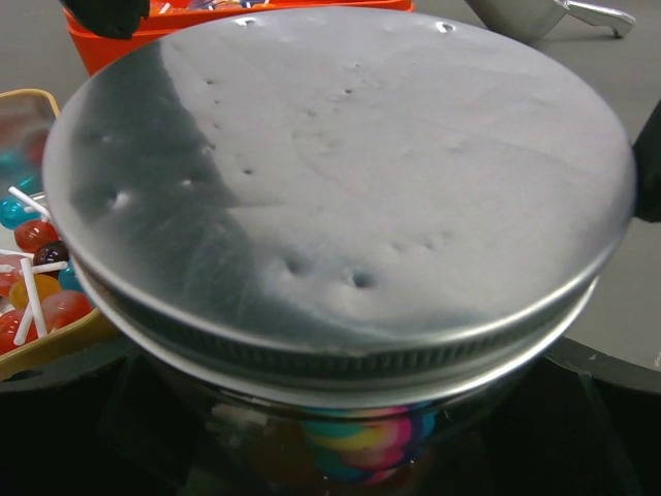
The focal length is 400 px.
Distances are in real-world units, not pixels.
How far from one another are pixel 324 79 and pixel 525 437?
90mm

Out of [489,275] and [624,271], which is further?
[624,271]

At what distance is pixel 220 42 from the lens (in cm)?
7.2

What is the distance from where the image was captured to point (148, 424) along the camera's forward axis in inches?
3.63

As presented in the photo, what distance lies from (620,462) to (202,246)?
0.232 feet

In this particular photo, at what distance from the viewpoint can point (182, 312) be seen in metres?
0.04

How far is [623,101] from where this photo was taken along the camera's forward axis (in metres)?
0.26

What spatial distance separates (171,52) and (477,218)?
0.192 feet

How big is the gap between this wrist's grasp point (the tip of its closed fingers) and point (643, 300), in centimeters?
12.0

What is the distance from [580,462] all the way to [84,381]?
90 mm

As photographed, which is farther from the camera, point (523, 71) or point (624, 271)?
point (624, 271)

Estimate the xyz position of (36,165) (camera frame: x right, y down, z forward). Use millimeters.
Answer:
(-130, -36, 173)

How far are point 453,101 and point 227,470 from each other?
0.374 feet

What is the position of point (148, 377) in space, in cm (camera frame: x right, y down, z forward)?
(-4.3, 3.0, 9.2)

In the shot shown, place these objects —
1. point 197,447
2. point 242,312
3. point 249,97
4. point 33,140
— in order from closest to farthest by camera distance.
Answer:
point 242,312 → point 249,97 → point 197,447 → point 33,140

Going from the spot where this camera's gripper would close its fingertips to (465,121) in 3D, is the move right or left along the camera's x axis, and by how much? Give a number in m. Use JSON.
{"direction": "right", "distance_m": 0.018}

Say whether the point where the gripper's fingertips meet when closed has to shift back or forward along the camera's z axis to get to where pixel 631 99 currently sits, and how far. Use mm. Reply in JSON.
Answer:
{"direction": "forward", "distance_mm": 107}

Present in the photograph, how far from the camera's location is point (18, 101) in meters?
0.15

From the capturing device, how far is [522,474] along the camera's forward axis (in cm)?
9.5

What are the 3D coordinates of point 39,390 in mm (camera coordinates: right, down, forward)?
(-45, 22, 61)

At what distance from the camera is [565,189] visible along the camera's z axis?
0.05 m

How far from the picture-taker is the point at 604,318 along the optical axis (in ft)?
0.49

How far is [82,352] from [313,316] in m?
0.07

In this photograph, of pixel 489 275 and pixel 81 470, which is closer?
pixel 489 275

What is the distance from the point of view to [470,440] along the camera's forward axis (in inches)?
4.76

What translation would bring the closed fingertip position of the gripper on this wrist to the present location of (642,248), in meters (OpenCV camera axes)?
(0.133, -0.019, 0.025)

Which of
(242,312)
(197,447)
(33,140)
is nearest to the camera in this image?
(242,312)
